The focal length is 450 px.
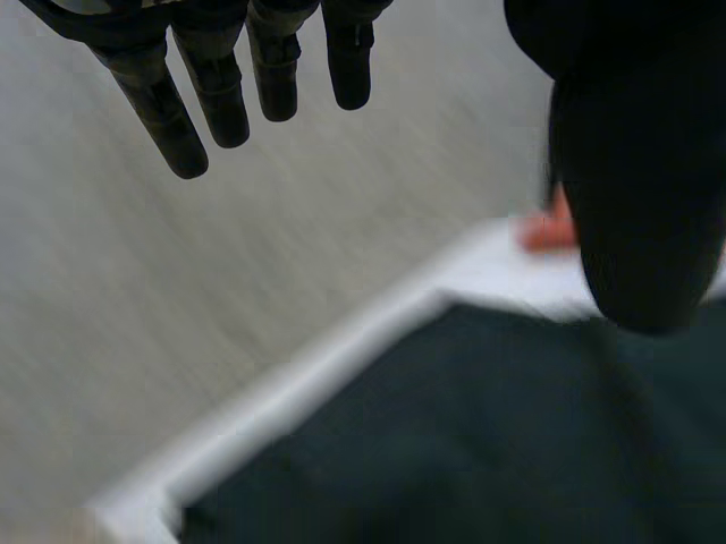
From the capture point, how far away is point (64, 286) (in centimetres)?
61.3

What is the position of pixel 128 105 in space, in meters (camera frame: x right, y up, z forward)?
(-0.347, 0.251, 0.651)

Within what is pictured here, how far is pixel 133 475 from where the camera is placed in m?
0.571

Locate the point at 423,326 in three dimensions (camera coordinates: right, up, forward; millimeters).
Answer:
(74, -64, 556)

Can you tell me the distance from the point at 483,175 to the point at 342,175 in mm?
390

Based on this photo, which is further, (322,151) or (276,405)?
(322,151)

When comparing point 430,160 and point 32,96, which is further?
point 430,160

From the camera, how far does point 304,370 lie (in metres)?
0.627

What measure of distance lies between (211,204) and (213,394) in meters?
0.307

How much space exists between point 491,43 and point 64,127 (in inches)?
36.64

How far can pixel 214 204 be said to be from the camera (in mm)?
723

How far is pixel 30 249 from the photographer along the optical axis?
0.592 metres

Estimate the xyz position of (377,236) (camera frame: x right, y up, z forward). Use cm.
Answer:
(2.6, 7.9, 89.4)

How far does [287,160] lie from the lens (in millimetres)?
791

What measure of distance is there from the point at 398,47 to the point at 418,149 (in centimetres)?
21.2

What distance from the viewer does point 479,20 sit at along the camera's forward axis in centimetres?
104.8

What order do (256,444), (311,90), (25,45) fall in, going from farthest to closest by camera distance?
(311,90)
(25,45)
(256,444)

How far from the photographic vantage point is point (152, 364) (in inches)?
26.51

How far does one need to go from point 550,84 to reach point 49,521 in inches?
55.12

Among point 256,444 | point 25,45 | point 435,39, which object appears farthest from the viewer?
point 435,39

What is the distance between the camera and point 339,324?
84.2cm

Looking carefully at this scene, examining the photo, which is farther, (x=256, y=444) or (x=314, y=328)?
(x=314, y=328)

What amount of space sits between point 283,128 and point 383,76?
0.864 ft
